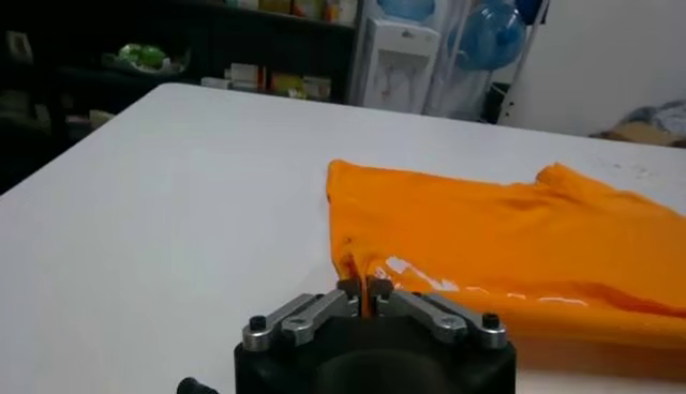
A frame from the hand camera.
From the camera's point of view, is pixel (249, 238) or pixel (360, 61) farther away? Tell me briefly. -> Pixel (360, 61) sits farther back.
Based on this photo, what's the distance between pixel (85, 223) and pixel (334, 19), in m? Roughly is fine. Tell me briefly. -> ~1.5 metres
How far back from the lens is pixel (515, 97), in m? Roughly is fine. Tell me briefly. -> Its depth is about 2.1 metres.
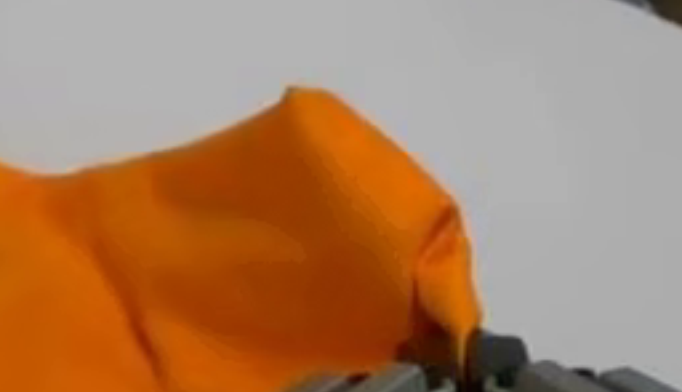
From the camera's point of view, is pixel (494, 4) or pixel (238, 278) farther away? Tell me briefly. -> Pixel (494, 4) sits farther back.
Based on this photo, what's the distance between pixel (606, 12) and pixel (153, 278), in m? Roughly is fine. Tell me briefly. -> ~0.4 metres
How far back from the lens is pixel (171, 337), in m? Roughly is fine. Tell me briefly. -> Its depth is about 0.3 metres.
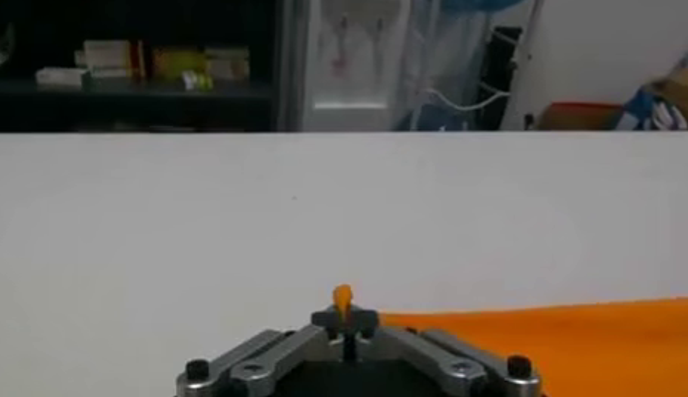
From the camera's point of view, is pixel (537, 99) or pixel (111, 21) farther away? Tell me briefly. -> Pixel (537, 99) sits farther back.
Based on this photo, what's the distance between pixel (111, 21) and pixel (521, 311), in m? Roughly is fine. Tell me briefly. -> ~1.6 metres
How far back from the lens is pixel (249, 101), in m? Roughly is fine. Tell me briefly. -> Its depth is about 1.5 metres.
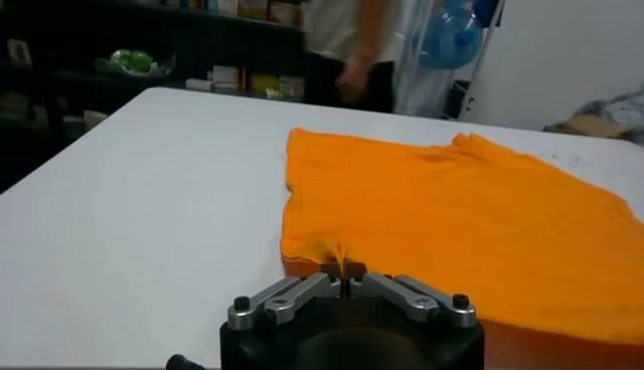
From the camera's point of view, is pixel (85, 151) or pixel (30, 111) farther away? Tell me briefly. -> Pixel (30, 111) sits farther back.
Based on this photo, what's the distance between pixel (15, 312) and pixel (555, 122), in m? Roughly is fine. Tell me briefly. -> ~2.7 metres
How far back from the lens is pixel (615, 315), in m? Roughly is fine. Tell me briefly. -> Its depth is about 0.3 metres.
